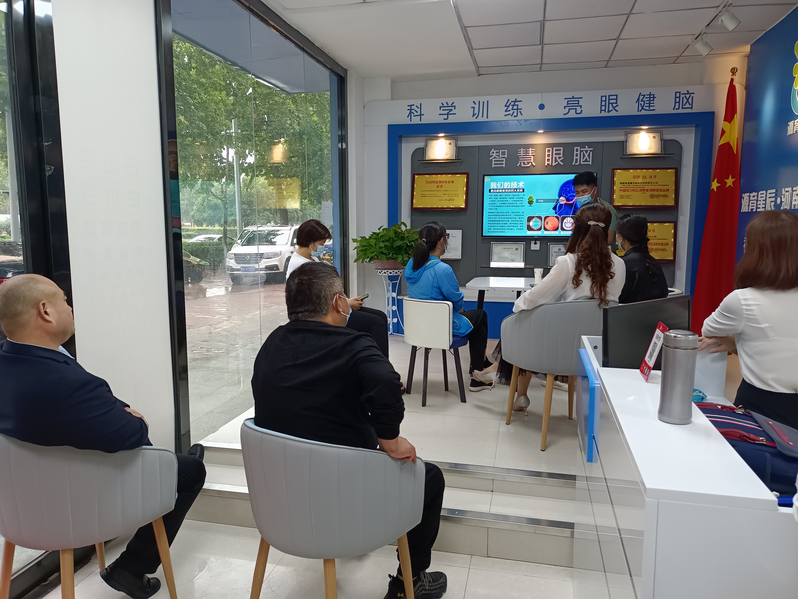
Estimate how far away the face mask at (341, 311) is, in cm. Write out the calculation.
Endpoints: (335, 295), (347, 324)
Real size ~ 11.3 cm
Size in pixels = sqrt((347 - 335)**2 + (324 - 295)**2) = 31 px
Focal length ~ 580 px
Depth = focal length * real size / size in pixels = 580 * 11.3 / 31 = 211.4 cm
